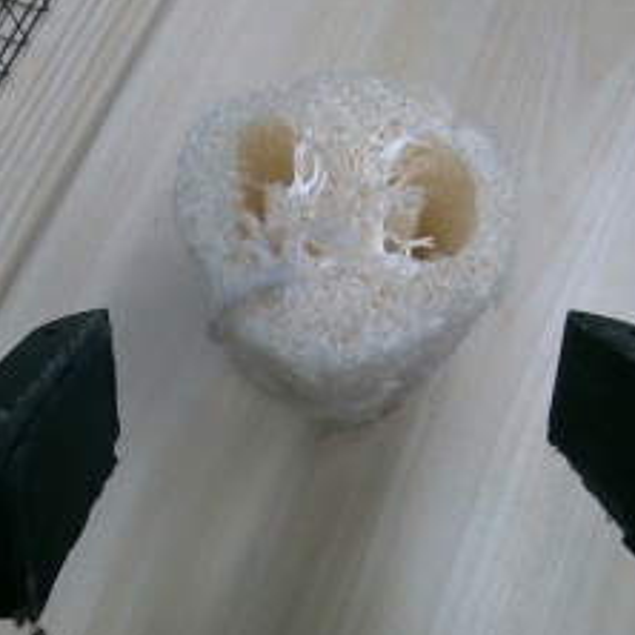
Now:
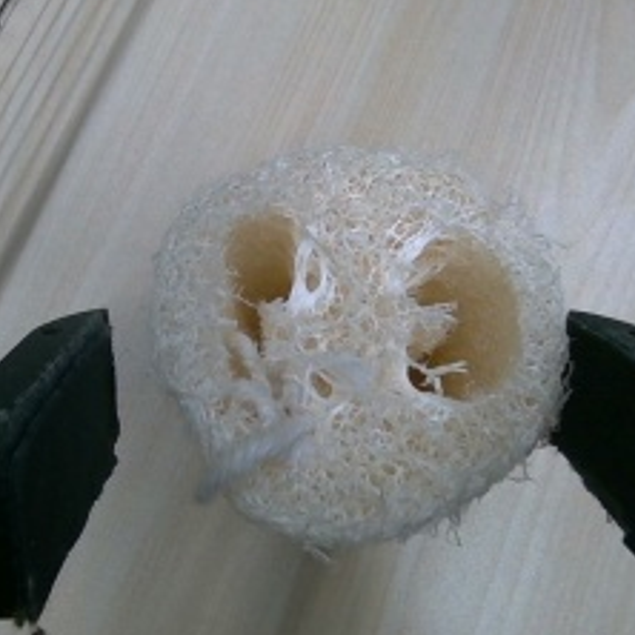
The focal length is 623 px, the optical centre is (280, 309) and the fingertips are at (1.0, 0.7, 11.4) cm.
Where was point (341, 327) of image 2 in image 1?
[330, 205]
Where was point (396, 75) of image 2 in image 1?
[395, 52]
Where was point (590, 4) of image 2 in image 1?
out of view
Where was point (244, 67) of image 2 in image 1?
[260, 46]
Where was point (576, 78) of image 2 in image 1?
[558, 54]
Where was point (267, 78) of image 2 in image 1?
[280, 56]
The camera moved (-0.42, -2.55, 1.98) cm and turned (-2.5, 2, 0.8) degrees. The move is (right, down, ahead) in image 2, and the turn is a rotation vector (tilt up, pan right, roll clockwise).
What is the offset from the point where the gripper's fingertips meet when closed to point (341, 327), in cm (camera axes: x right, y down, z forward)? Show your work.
Match in image 1: (330, 205)
Lens distortion: small
Corrected for the turn = (330, 205) rotated by (2.5, -2, -0.8) degrees = (307, 177)
Disparity in y = 177 - 327 = -150 px
Pixels from centre = 177 - 309 = -132 px
Depth = (focal length * move down - pixels from centre * move ahead) / disparity = (623 * (-2.55) - (-132) * 1.98) / (-150) = (-1588.65 - (-261.36)) / (-150) = -1327.29 / (-150) = 8.8 cm
Right of the camera = (x - centre x) * depth / focal length = (341 - 280) * 8.8 / 623 = 0.9 cm
Down from the camera = (y - centre y) * depth / focal length = (327 - 309) * 8.8 / 623 = 0.3 cm
From the fingertips = (right, down, depth) - fingertips = (0.9, 0.3, 8.8) - (1.0, 0.7, 11.4) = (-0.1, -0.4, -2.6) cm
If I closed now, would that point be between the fingertips? maybe
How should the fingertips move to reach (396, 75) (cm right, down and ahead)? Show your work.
Match in image 1: (395, 52)
Lens distortion: small
Corrected for the turn = (395, 52) rotated by (2.5, -2, -0.8) degrees = (371, 20)
Disparity in y = 20 - 75 = -55 px
Pixels from centre = 20 - 309 = -289 px
Depth = (focal length * move down - pixels from centre * move ahead) / disparity = (623 * (-2.55) - (-289) * 1.98) / (-55) = (-1588.65 - (-572.22)) / (-55) = -1016.43 / (-55) = 18.5 cm
Right of the camera = (x - centre x) * depth / focal length = (396 - 280) * 18.5 / 623 = 3.4 cm
Down from the camera = (y - centre y) * depth / focal length = (75 - 309) * 18.5 / 623 = -6.9 cm
From the fingertips = (right, down, depth) - fingertips = (3.4, -6.9, 18.5) - (1.0, 0.7, 11.4) = (2.4, -7.6, 7.1) cm
If I closed now, would that point be between the fingertips? no
